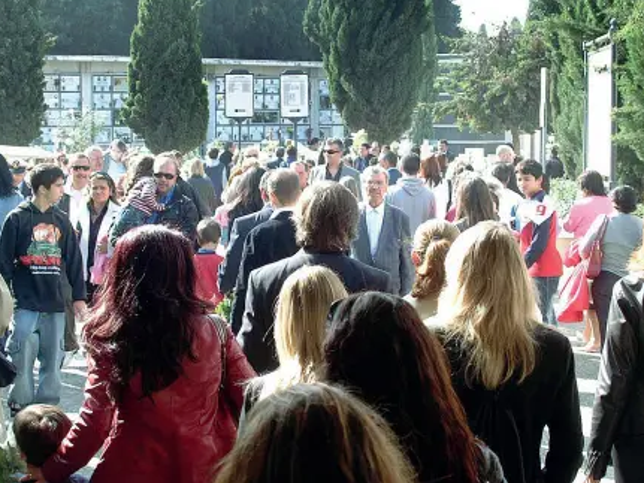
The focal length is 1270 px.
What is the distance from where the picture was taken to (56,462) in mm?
4143

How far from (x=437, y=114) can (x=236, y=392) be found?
113 feet

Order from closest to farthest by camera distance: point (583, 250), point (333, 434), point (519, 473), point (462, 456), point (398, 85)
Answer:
point (333, 434)
point (462, 456)
point (519, 473)
point (583, 250)
point (398, 85)

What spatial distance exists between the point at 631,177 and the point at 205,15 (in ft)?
163

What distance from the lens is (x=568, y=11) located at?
68.8 ft

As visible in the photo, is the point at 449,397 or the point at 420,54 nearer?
the point at 449,397

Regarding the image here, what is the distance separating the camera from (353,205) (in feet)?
20.3

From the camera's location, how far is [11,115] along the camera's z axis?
43.5 metres

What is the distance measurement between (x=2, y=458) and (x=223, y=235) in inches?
336

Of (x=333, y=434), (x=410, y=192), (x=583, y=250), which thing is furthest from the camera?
(x=410, y=192)

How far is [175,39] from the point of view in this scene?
40.2 meters

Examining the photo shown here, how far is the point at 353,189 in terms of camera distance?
11950 millimetres

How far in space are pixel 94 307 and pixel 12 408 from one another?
533 cm

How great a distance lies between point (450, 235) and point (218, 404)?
1.79 metres

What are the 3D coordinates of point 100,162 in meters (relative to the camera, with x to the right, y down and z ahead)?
(-2.78, -1.00, 16.05)

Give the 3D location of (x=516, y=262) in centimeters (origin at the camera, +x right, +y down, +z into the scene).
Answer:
(66, 7, 434)

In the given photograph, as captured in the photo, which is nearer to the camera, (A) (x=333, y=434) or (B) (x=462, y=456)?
(A) (x=333, y=434)

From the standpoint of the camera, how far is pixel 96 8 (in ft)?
219

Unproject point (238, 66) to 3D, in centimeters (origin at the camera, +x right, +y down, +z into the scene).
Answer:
(-380, -795, 5792)

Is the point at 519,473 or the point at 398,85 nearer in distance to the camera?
the point at 519,473

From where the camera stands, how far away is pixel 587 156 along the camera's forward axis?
16.2m

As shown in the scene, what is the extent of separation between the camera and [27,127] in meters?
43.9

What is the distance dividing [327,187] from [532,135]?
102 ft
